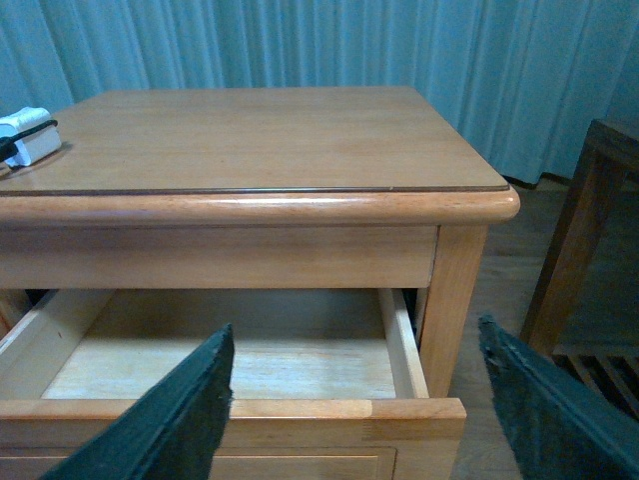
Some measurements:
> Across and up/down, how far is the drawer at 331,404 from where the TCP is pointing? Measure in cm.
Left: 0 centimeters / down: 13 centimeters
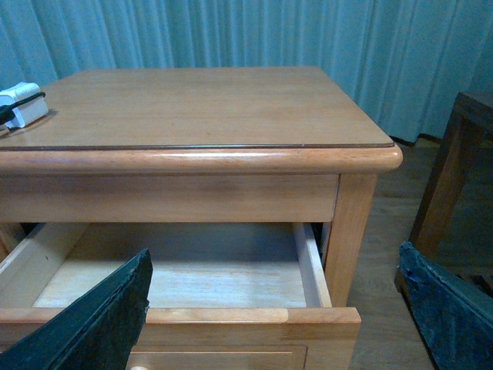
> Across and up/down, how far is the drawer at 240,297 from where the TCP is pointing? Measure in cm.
Left: 2 centimeters / down: 23 centimeters
